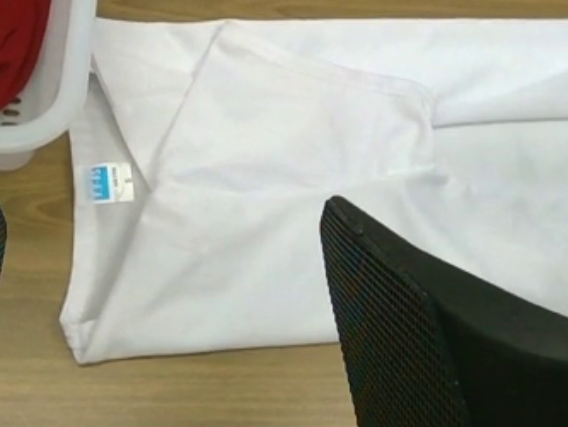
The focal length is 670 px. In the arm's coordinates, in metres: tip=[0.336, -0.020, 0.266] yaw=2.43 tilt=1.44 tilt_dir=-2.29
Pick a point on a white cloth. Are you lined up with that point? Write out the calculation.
White cloth: pixel (544, 154)
Where the gripper would land if lowered vertically: (121, 410)
Gap right in the image ≈ 0.291 m
Gap up in the image ≈ 0.174 m
Image right, in the arm's axes = (cos(yaw), sin(yaw)) = (cos(2.43), sin(2.43)) = (-0.757, 0.653)
Image up, in the arm's axes = (-sin(yaw), cos(yaw)) = (-0.653, -0.757)
Move = gap right × image right + gap up × image up = 0.291 × (-0.757, 0.653) + 0.174 × (-0.653, -0.757) = (-0.334, 0.058) m
Target = tip + move = (0.336, -0.020) + (-0.334, 0.058) = (0.002, 0.038) m
Distance to move = √((-0.334)² + 0.058²) = 0.339 m
Lined up (within 0.02 m)? 0.339 ≥ 0.02, so no
